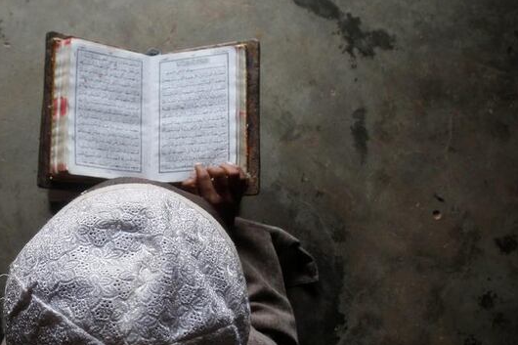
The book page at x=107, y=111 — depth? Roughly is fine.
around 112 centimeters

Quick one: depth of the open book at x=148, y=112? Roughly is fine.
around 114 centimeters

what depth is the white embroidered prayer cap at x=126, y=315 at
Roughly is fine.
around 75 centimeters

